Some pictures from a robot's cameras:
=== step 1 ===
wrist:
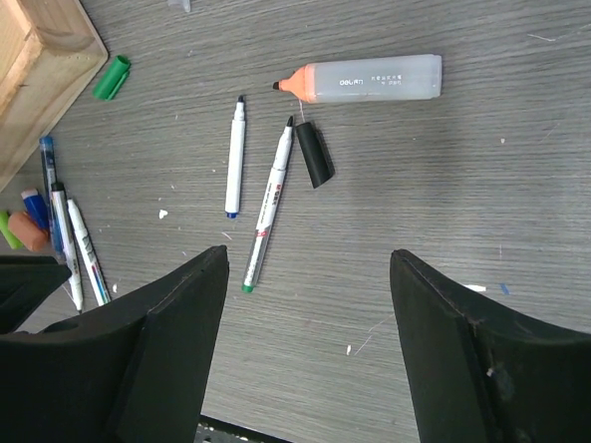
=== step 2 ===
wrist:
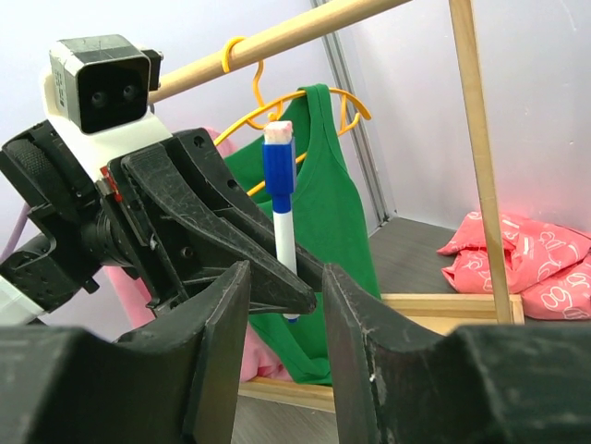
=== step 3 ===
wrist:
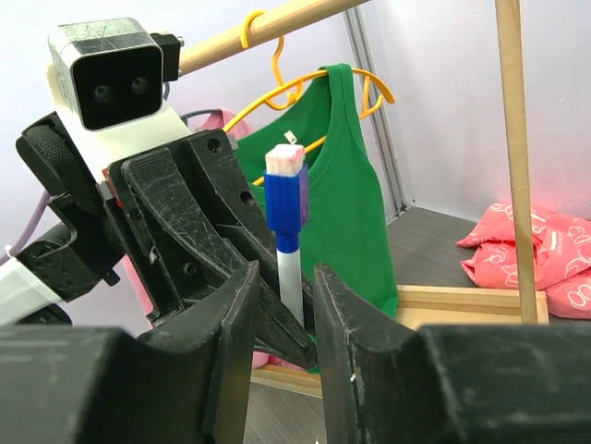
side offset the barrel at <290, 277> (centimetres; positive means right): 0.2
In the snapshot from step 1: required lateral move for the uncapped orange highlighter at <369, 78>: right
